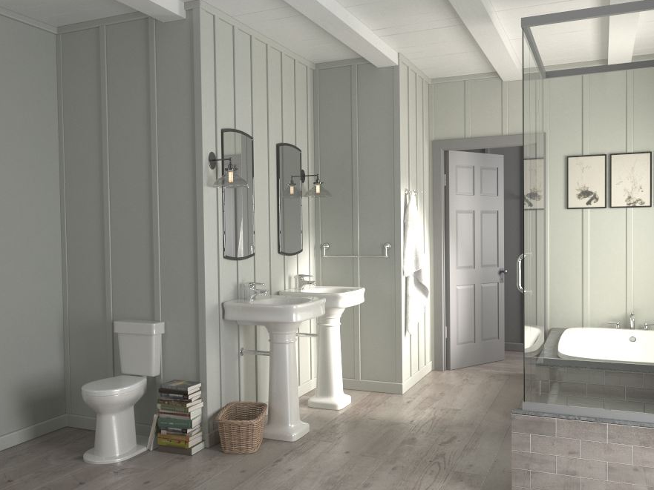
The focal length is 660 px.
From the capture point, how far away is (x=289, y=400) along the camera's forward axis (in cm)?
425

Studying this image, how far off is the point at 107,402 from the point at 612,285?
2.79 m

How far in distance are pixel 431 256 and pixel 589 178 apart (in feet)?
10.6

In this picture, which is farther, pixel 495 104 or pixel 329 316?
pixel 495 104

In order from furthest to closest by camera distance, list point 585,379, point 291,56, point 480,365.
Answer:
point 480,365
point 291,56
point 585,379

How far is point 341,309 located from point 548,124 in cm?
230

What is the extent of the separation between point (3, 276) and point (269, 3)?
240 cm

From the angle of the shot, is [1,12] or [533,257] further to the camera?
[1,12]

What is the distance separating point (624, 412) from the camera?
308 cm

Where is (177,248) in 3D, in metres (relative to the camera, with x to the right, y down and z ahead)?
(-0.95, 0.02, 4.13)

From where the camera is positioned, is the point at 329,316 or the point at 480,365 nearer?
the point at 329,316

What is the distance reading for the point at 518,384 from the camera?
5.76m

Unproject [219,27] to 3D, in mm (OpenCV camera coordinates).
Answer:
(-696, -1407, 4230)

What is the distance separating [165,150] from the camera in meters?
4.14

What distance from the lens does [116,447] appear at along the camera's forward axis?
3.86 meters

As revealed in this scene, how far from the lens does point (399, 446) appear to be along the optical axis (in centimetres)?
410

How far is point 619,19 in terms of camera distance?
307cm

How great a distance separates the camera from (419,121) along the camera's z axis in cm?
600

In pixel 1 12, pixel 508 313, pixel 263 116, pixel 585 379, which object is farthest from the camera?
pixel 508 313

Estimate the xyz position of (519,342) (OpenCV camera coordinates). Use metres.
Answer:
(2.11, 1.08, 7.33)

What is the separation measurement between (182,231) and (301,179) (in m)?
1.51

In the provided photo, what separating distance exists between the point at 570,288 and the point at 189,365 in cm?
230

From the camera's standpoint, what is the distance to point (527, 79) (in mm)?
3223
